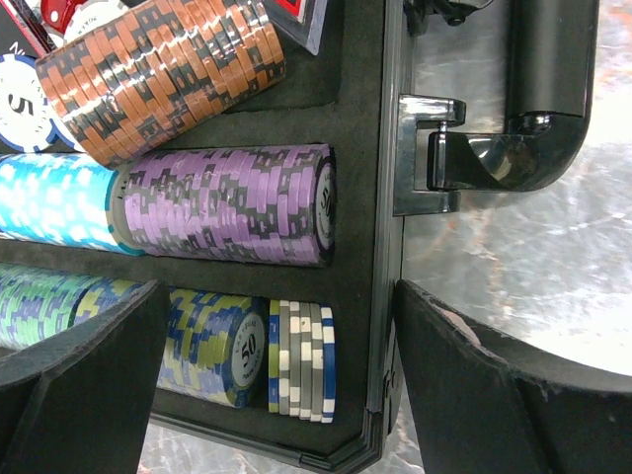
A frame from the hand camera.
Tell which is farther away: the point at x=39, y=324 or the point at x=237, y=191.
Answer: the point at x=39, y=324
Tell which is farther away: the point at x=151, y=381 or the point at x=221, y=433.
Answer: the point at x=221, y=433
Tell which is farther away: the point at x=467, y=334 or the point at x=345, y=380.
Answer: the point at x=345, y=380
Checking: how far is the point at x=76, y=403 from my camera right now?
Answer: 0.080 m
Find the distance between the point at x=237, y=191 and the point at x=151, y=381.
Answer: 0.063 m
